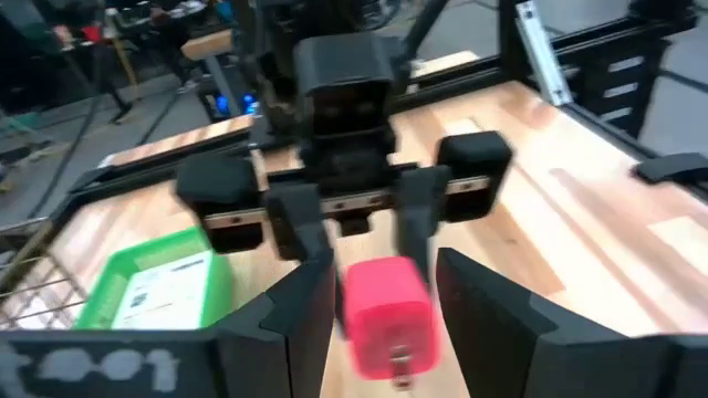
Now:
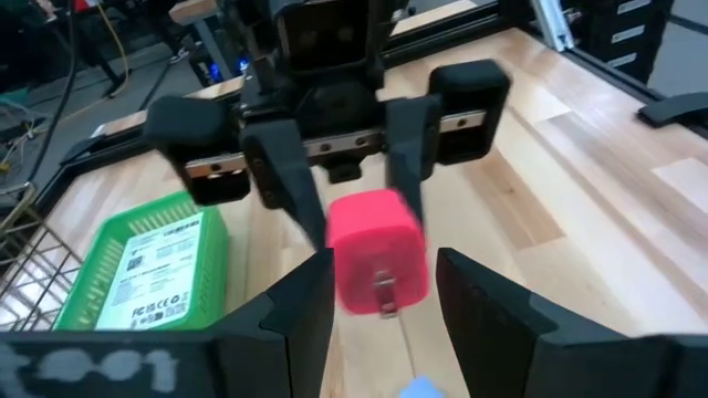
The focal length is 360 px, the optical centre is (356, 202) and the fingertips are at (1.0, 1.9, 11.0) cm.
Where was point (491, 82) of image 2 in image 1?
[495, 154]
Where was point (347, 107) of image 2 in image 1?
[362, 171]
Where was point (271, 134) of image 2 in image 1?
[293, 197]
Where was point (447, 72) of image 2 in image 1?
[455, 142]
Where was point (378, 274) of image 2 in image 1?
[393, 350]
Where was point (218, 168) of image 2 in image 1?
[237, 221]
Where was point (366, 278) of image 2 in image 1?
[381, 346]
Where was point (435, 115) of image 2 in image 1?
[443, 181]
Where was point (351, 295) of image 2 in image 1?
[366, 361]
